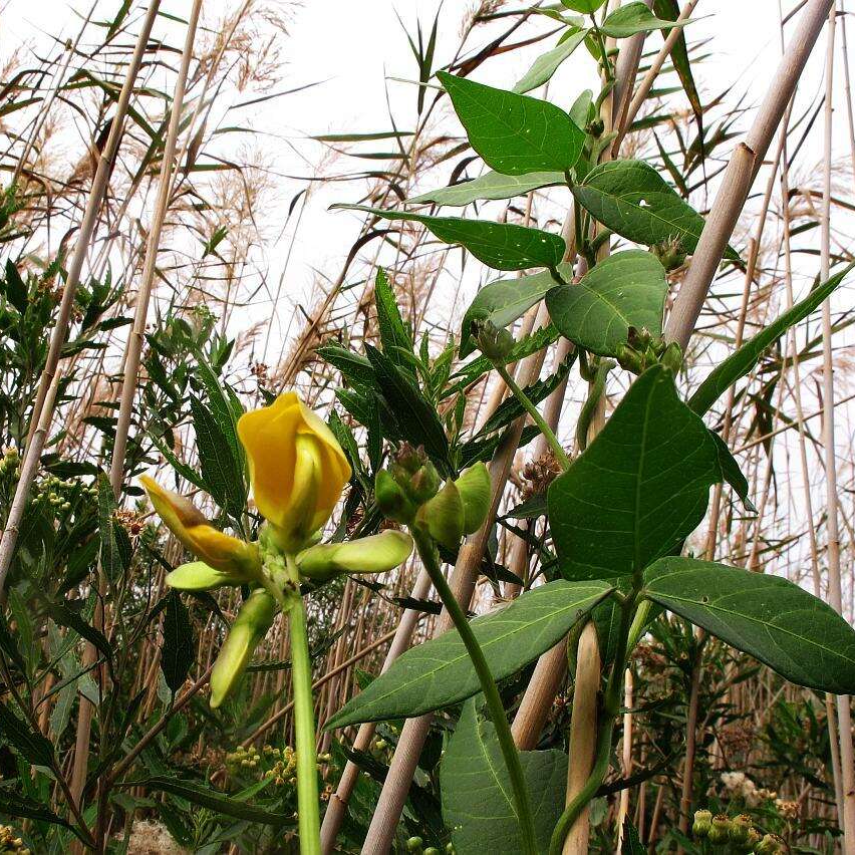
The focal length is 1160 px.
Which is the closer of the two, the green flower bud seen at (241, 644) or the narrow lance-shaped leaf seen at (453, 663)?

It looks like the green flower bud is nearer.

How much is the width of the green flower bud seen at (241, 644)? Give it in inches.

About 0.2 inches, judging by the image.

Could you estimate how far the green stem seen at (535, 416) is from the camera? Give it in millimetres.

About 299 millimetres from the camera.

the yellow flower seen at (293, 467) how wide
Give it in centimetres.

About 1.9 centimetres.

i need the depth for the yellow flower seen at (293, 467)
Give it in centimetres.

The yellow flower seen at (293, 467) sits about 22.7 centimetres away.

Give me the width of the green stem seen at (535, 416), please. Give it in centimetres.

0.3 centimetres

